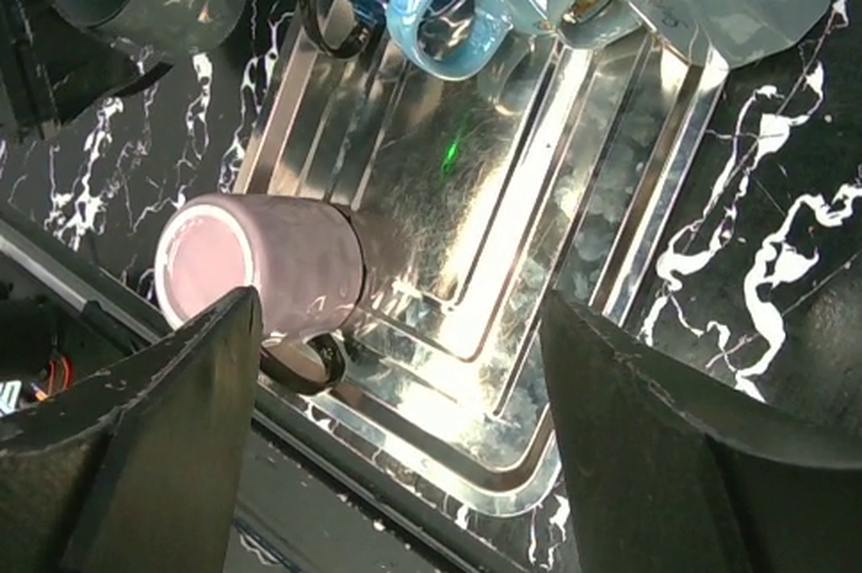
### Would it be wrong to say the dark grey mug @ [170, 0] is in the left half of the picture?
no

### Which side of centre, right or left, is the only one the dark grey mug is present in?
left

